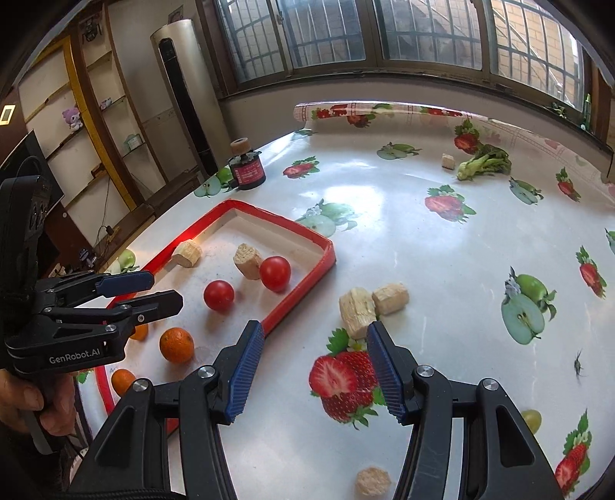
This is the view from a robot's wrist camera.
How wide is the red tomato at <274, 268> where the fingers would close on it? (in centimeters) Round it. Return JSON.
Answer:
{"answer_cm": 3}
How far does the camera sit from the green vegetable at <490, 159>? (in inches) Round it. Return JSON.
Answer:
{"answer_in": 12}
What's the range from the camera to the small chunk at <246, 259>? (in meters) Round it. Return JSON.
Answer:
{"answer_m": 0.23}
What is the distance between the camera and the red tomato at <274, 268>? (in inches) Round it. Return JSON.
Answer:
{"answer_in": 9}
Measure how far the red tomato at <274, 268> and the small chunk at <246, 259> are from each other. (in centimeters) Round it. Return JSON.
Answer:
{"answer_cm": 3}
